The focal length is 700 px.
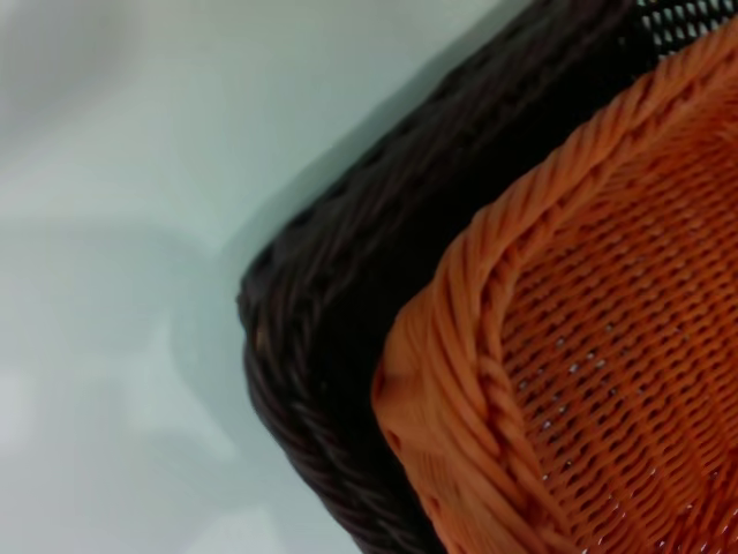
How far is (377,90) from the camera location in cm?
29.1

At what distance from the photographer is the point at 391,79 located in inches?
11.51

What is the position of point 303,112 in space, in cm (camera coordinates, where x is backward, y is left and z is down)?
(-27.8, 2.9, -6.6)

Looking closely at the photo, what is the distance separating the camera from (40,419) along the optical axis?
10.09 inches

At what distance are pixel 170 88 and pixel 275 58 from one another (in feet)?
0.137

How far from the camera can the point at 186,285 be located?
0.271 metres

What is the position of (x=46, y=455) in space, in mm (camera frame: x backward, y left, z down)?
(-261, 122, 65)

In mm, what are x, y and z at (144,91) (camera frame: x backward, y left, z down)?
(-245, 81, -65)

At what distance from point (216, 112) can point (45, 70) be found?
0.058m

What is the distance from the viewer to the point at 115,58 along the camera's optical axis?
0.781 feet

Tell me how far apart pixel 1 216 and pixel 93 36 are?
0.219 ft

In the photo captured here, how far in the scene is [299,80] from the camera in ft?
0.897

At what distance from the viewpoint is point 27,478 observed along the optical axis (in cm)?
26.0

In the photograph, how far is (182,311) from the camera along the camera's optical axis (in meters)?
0.273

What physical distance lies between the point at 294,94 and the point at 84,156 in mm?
81

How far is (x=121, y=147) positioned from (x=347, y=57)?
95 mm

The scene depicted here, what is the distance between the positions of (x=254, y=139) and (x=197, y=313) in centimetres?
7.2

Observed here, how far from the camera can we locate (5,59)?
218 millimetres
